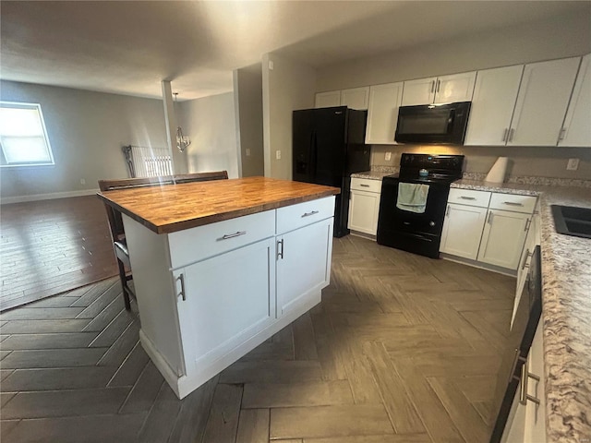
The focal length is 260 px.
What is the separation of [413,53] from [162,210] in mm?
3465

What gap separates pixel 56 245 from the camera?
10.7ft

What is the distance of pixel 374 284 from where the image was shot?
95.9 inches

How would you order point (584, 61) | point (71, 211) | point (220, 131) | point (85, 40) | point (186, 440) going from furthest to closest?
point (220, 131) > point (71, 211) > point (85, 40) > point (584, 61) > point (186, 440)

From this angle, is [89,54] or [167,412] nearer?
[167,412]

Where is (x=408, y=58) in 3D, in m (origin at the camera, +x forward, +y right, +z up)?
(3.20, 1.40, 2.01)

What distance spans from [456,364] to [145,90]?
7.42m

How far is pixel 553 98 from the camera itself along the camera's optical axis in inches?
93.2

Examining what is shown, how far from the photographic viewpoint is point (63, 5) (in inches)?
90.3

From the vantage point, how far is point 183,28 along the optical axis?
8.88 feet

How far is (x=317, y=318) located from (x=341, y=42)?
3.03 m

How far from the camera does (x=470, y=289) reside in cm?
237

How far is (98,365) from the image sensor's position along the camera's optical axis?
5.01 ft

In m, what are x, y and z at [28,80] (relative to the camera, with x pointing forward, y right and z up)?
(5.10, -5.26, 2.77)

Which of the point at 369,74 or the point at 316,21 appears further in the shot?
the point at 369,74

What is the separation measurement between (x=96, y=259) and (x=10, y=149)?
16.0 ft

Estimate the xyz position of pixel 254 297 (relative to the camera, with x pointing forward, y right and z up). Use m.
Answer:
(1.56, -0.25, -0.46)

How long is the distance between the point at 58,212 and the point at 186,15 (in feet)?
14.4

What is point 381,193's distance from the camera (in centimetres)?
321

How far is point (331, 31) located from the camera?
2.71 meters

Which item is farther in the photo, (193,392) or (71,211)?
(71,211)

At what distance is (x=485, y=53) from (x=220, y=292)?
138 inches

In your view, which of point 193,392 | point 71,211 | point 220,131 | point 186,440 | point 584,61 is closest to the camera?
point 186,440
